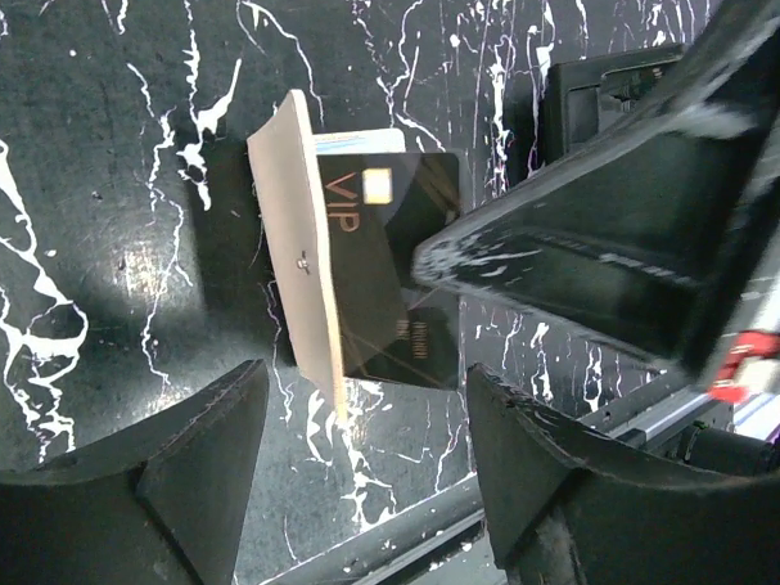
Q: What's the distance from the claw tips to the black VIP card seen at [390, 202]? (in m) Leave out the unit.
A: 0.060
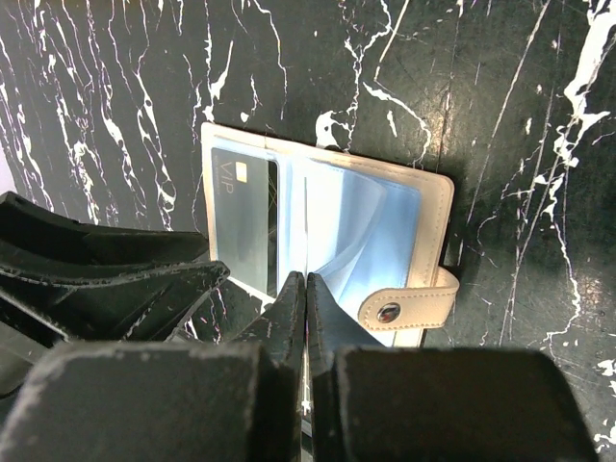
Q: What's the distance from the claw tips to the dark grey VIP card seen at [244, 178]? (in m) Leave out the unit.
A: 0.096
